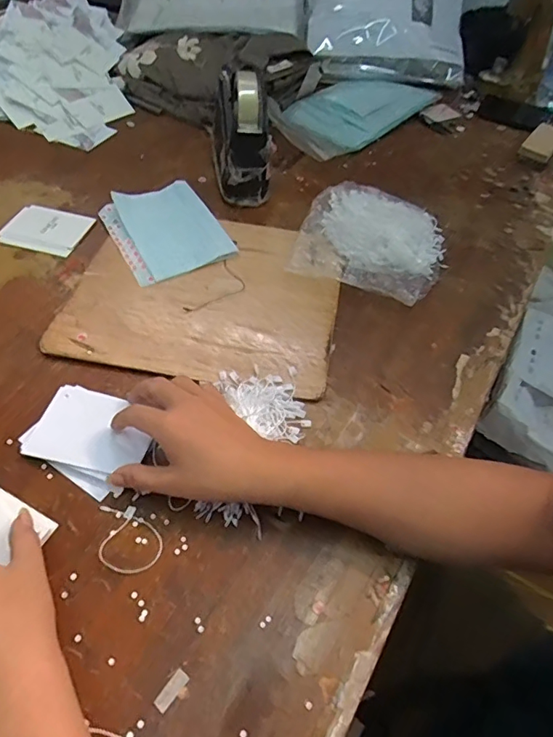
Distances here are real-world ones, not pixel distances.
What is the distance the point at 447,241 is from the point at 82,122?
57.3 cm

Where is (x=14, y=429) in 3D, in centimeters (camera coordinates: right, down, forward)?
(-23.3, 5.4, 45.2)

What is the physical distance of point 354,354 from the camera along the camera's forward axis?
0.517 meters

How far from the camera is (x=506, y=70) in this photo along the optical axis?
0.879 meters

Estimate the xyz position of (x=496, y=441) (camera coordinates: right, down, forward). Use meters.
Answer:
(0.373, 0.123, 0.838)

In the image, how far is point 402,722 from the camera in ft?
1.590

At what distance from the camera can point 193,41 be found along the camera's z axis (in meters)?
0.833

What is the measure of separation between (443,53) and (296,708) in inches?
38.60

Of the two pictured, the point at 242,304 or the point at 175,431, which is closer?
the point at 175,431

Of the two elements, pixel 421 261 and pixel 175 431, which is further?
pixel 421 261

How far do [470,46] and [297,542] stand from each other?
955 millimetres

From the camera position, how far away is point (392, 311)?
551mm

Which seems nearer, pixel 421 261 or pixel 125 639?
pixel 125 639

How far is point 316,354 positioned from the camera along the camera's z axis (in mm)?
512

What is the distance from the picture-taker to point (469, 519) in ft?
1.185

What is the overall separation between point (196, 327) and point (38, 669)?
324mm

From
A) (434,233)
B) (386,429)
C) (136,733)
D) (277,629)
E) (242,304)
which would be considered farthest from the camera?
(434,233)

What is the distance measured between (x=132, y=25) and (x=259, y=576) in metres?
0.955

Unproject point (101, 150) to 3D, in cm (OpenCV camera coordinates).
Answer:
(-25.7, -32.1, 72.5)

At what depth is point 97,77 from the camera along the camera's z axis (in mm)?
796

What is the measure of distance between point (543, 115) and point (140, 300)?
31.91 inches

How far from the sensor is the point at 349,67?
2.955 ft

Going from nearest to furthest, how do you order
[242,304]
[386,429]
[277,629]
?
[277,629] → [386,429] → [242,304]
